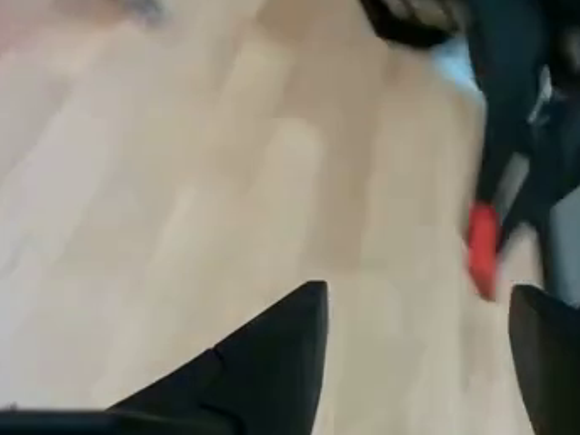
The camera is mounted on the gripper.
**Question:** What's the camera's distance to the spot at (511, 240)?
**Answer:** ~19.3 centimeters

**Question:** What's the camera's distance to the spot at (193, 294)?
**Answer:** ~35.8 centimeters

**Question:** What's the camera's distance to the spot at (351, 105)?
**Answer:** ~52.7 centimeters

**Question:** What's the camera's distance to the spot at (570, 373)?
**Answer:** ~7.5 centimeters

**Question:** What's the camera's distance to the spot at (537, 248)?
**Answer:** ~52.5 centimeters

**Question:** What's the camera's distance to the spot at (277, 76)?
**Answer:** ~50.6 centimeters

